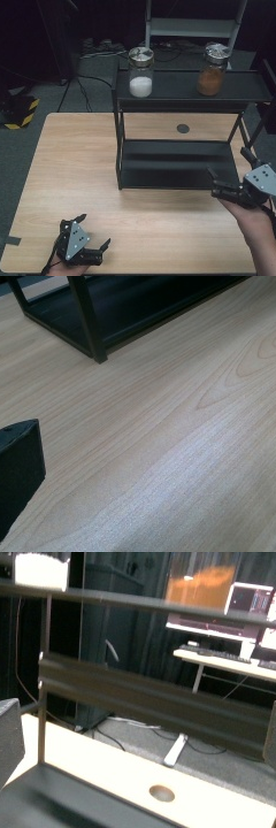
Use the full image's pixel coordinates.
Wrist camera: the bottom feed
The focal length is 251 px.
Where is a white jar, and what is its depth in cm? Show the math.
Location: (40, 566)
Edge pixels: (14, 568), (68, 574)
Apparent size = sqrt((68 - 14)**2 + (574 - 568)**2) = 54 px
Real size ~ 5.5 cm
Depth = focal length * real size / apparent size = 251 * 5.5 / 54 = 25.6 cm
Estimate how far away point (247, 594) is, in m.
1.71
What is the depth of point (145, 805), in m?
0.38
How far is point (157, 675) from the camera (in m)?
2.24
